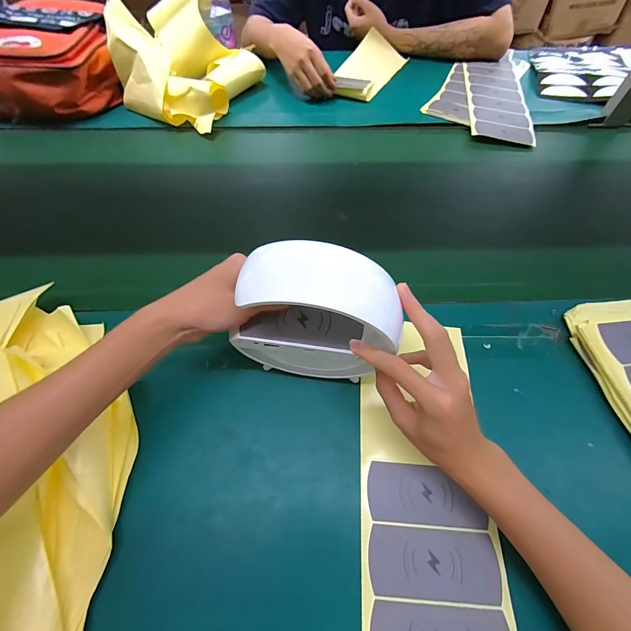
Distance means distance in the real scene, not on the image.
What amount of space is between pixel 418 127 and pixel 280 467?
0.639m

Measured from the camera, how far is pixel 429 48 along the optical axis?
747 millimetres

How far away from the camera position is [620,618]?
21.5cm

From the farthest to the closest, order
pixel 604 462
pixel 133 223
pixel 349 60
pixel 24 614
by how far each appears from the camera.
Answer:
pixel 349 60
pixel 133 223
pixel 604 462
pixel 24 614

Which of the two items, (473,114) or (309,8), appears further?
(309,8)

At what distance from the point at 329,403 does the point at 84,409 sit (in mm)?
211

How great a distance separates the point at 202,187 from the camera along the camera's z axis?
56.7 cm

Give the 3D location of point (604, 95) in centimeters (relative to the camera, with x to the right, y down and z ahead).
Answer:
(59.1, -45.1, 66.1)

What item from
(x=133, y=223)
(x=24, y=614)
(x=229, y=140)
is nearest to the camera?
(x=24, y=614)

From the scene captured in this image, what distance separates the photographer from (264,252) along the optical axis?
243mm

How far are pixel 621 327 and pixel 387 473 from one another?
321 mm

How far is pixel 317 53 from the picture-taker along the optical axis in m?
0.607

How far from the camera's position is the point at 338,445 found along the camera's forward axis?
1.045 ft

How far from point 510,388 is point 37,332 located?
51.9 centimetres

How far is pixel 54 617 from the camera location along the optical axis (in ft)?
0.770

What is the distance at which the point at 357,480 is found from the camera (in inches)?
11.91

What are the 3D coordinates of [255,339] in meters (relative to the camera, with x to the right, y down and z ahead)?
(-0.052, 0.021, 0.281)

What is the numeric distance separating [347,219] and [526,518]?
52.4 cm

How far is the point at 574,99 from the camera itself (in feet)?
2.206

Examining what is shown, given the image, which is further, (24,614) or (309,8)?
(309,8)

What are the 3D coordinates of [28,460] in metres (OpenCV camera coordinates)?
(-0.179, 0.091, 0.202)

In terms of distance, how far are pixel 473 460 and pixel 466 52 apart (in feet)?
2.936

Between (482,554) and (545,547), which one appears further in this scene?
(482,554)
